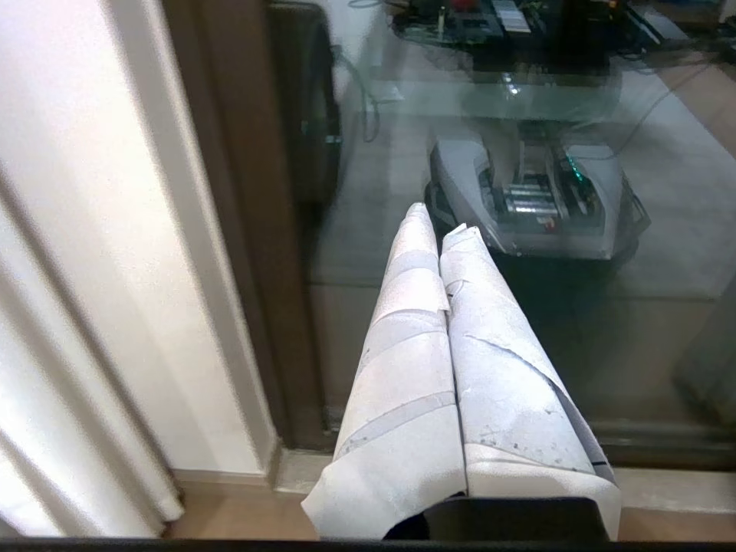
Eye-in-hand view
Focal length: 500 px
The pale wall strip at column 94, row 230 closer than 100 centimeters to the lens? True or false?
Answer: true
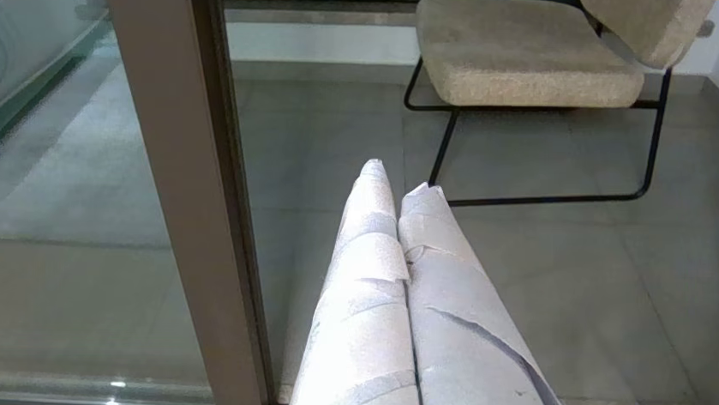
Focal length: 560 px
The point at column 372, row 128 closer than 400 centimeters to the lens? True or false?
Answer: true
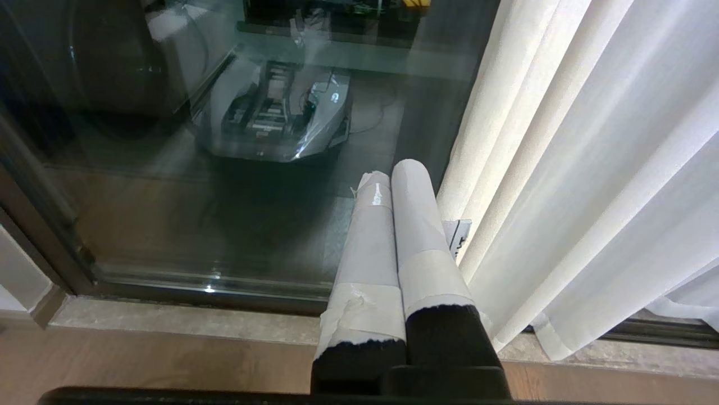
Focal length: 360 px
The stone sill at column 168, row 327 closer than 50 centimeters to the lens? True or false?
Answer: false
